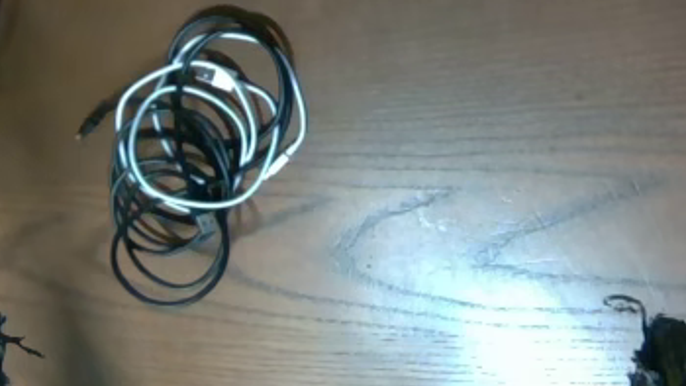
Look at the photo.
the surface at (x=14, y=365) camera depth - 55.6 cm
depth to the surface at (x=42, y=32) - 45.3 cm
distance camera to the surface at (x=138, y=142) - 45.5 cm
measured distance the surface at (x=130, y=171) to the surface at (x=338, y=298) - 17.1 cm
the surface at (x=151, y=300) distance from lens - 48.9 cm
